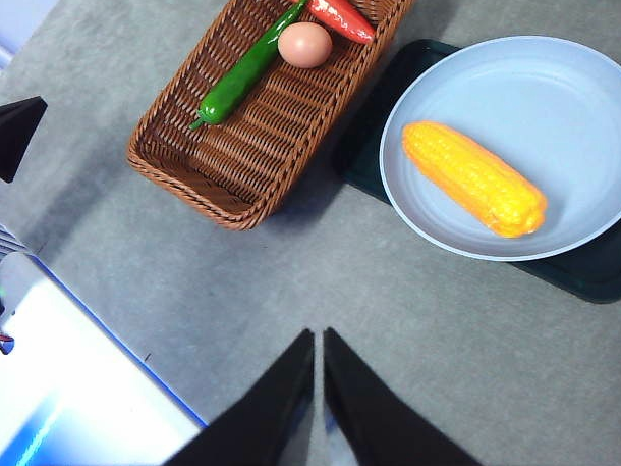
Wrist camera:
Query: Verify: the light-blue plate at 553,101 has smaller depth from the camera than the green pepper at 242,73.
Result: Yes
